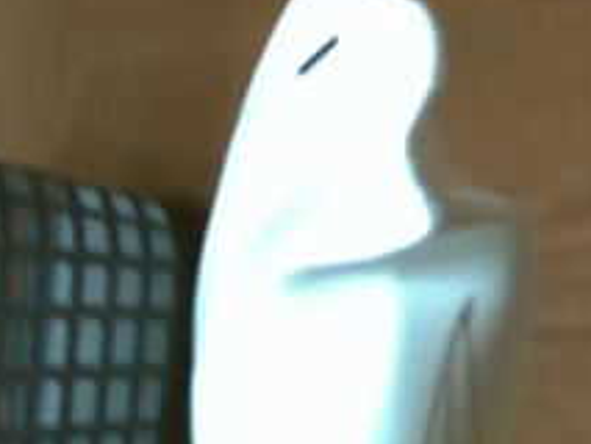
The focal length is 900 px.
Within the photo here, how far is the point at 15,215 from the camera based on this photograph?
0.516 metres

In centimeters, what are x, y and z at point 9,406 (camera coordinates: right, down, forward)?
(-16.3, 10.6, 51.5)

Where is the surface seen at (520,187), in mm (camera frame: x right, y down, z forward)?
(100, -15, 398)

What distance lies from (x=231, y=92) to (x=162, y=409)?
0.705ft

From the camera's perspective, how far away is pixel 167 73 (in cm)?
70.1

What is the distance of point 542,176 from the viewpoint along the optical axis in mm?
388

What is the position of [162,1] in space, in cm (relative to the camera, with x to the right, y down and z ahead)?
(-10.3, -17.1, 72.1)

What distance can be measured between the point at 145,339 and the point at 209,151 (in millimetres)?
145

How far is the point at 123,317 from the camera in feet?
1.827

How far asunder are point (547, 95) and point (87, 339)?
30.6 centimetres

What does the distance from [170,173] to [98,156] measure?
14.7 cm

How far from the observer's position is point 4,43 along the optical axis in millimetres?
903

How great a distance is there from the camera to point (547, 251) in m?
0.380

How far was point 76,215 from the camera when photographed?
0.541m

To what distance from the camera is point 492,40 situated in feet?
1.378

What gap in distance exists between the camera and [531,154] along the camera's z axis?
393 mm
